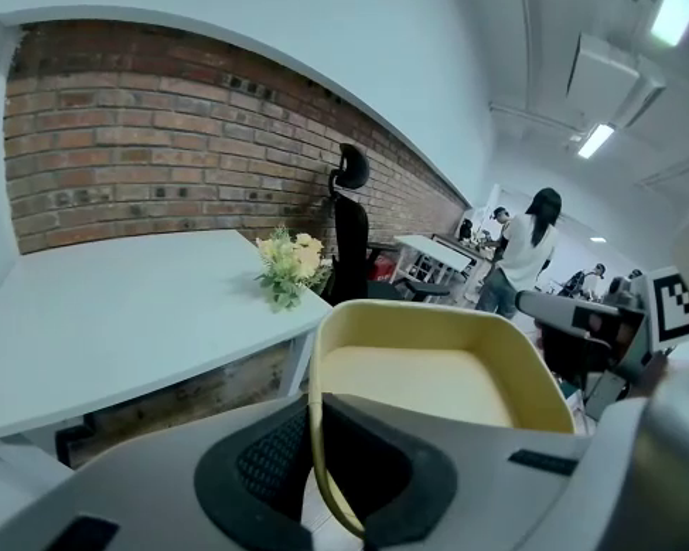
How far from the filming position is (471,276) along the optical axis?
3199mm

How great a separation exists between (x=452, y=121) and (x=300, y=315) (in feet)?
7.005

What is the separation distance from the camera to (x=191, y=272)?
0.470 m

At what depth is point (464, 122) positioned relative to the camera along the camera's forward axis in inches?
72.83

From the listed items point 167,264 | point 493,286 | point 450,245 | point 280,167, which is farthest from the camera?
point 450,245

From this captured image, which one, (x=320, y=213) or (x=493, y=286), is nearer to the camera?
(x=320, y=213)

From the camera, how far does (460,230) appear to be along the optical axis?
13.126 ft

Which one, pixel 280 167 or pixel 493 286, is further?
pixel 493 286

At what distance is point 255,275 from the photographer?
0.557 metres

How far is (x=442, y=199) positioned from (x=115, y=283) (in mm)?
3129

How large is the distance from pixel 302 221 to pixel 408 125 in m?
0.893

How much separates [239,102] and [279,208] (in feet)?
1.566

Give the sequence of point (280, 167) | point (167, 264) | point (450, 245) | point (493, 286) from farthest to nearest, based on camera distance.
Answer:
point (450, 245) > point (493, 286) > point (280, 167) > point (167, 264)

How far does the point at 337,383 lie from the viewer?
143 millimetres

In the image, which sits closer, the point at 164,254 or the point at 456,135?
the point at 164,254

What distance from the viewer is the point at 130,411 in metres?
0.568

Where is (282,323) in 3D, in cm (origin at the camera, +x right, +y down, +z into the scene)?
(-12.9, 10.1, 42.7)

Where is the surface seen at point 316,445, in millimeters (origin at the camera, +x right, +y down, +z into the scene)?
(-11, 79, 82)

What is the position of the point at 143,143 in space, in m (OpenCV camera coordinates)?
(-0.588, -0.421, 0.427)

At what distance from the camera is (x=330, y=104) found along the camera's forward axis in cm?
87.0

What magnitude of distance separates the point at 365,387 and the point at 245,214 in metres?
0.880

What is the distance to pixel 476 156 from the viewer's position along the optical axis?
8.666 feet

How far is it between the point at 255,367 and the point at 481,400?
119.7cm
